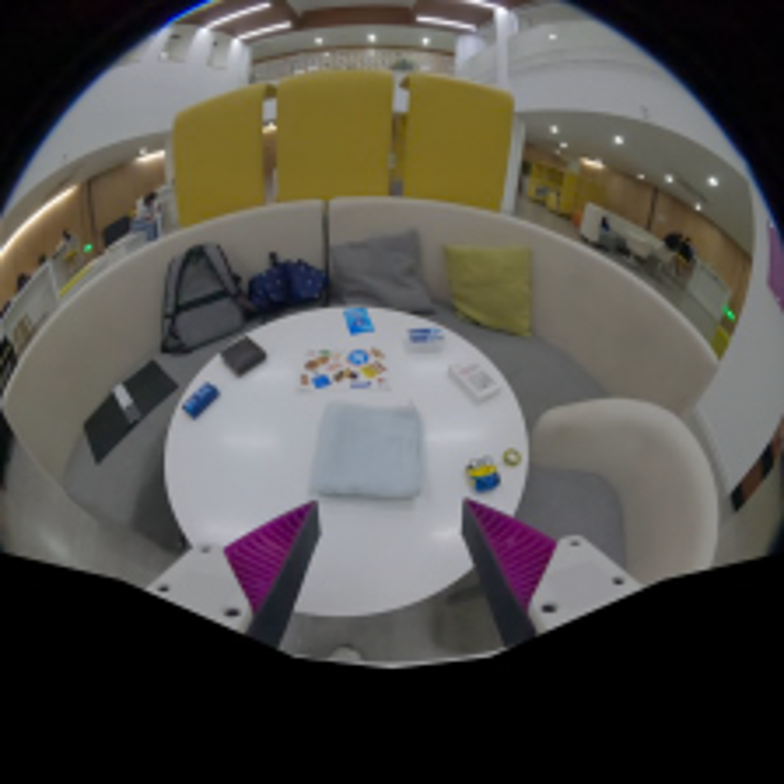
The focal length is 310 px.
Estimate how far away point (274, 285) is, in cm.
122.9
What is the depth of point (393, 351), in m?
0.789
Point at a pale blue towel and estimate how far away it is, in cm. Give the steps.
Pixel: (362, 449)
Edges: (318, 448), (419, 454)
Span in the image = √((419 − 318)² + (454 − 448)²) = 101 px
True span ≈ 19.1 cm
Depth = focal length × true span / span in the image = 310 × 19.1 / 101 = 58.6 cm
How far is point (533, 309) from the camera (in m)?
1.317
